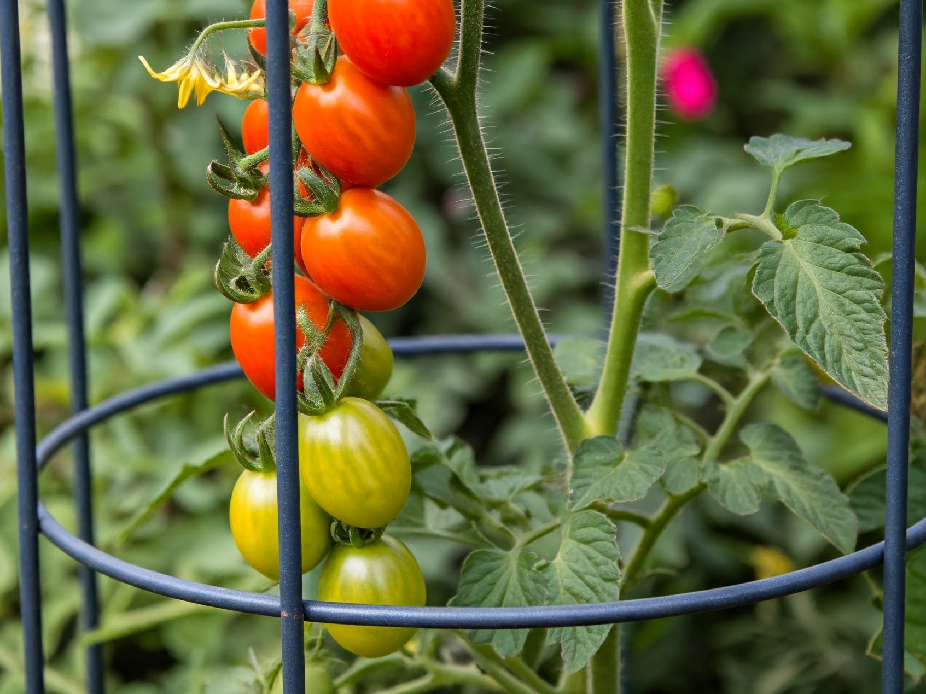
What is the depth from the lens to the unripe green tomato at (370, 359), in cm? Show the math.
Opposite edges: (366, 318), (353, 397)
Actual size across the line of sight ≈ 2.2 cm
Size in the image = sqrt((366 - 353)^2 + (397 - 318)^2) = 80 px
Focal length ≈ 3690 px
Depth = focal length * actual size / size in the image = 3690 * 2.2 / 80 = 101.5 cm
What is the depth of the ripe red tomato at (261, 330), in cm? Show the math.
Opposite edges: (243, 372), (345, 325)
Actual size across the line of sight ≈ 3.0 cm
Size in the image = sqrt((345 - 243)^2 + (372 - 325)^2) = 112 px
Depth = focal length * actual size / size in the image = 3690 * 3.0 / 112 = 98.8 cm
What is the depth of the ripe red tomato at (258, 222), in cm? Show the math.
Opposite edges: (229, 200), (303, 269)
Actual size across the line of sight ≈ 2.7 cm
Size in the image = sqrt((303 - 229)^2 + (269 - 200)^2) = 101 px
Depth = focal length * actual size / size in the image = 3690 * 2.7 / 101 = 98.6 cm
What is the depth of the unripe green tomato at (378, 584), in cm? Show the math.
Opposite edges: (382, 534), (382, 657)
Actual size across the line of sight ≈ 3.2 cm
Size in the image = 657 - 534 = 123 px
Depth = focal length * actual size / size in the image = 3690 * 3.2 / 123 = 96.0 cm
